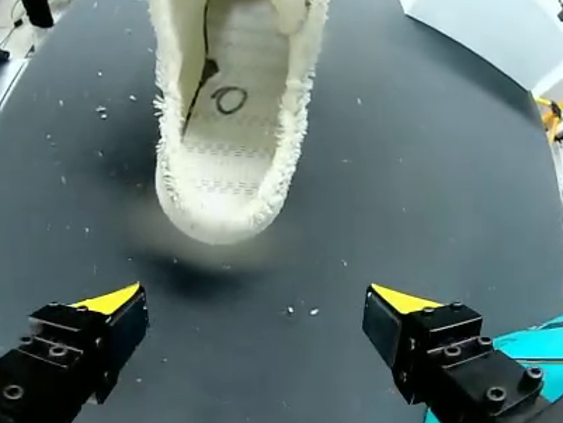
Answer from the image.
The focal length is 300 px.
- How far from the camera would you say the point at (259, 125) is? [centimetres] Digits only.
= 18.4
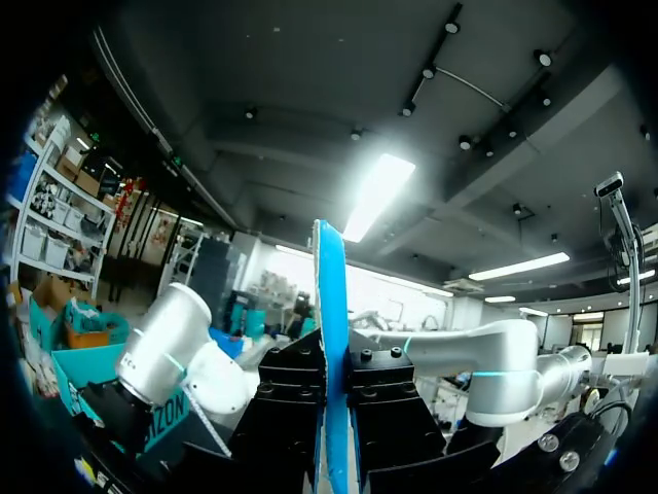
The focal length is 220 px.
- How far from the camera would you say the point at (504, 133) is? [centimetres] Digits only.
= 118.9
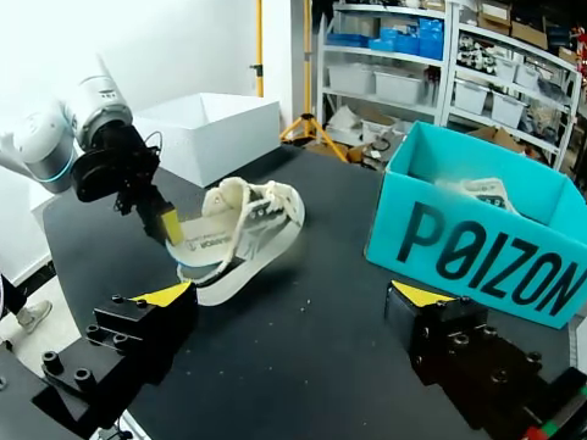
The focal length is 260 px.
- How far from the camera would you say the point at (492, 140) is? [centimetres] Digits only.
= 130.7
